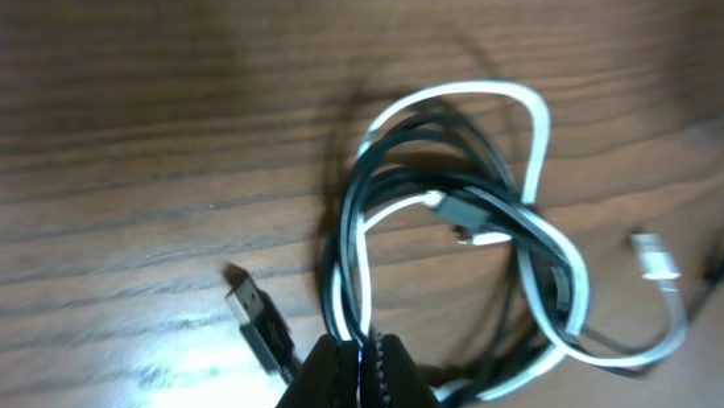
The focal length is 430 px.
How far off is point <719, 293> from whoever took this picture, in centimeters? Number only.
29.1
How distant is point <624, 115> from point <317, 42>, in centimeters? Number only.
17.5
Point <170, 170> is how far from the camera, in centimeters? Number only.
14.4
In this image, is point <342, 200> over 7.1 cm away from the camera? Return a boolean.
true
